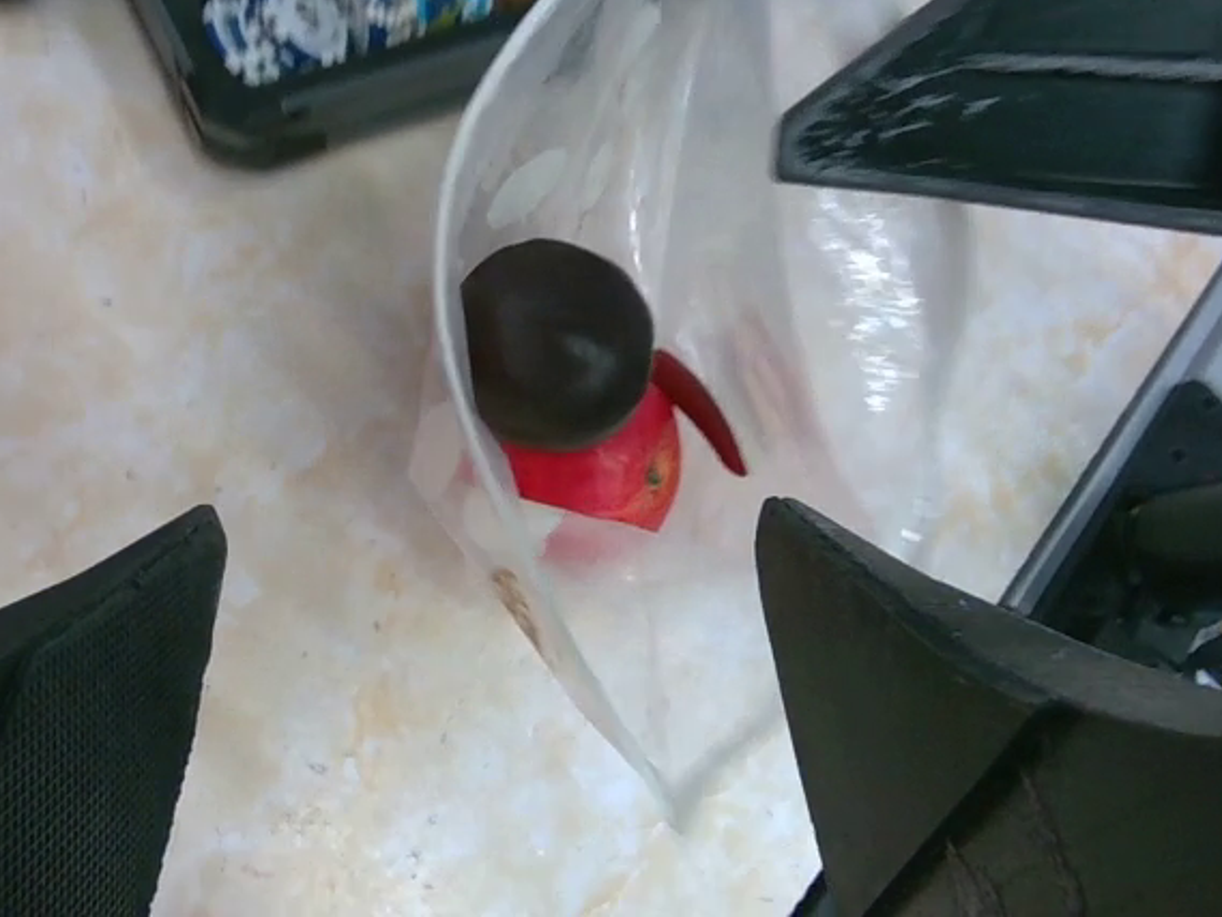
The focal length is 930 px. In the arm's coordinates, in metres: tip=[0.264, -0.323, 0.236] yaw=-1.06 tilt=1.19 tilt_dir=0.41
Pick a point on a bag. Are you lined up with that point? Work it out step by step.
Bag: pixel (636, 593)
Going straight down, the gripper lands at: (354, 623)
Gap right in the picture ≈ 0.112 m
Gap up in the picture ≈ 0.014 m
Picture right, in the arm's axes = (cos(yaw), sin(yaw)) = (cos(-1.06), sin(-1.06)) = (0.489, -0.872)
Picture up, in the arm's axes = (-sin(yaw), cos(yaw)) = (0.872, 0.489)
Move = gap right × picture right + gap up × picture up = 0.112 × (0.489, -0.872) + 0.014 × (0.872, 0.489) = (0.067, -0.091) m
Target = tip + move = (0.264, -0.323) + (0.067, -0.091) = (0.331, -0.414) m
Length of the move = √(0.067² + (-0.091)²) = 0.113 m
Lined up (within 0.02 m)? 0.113 ≥ 0.02, so no
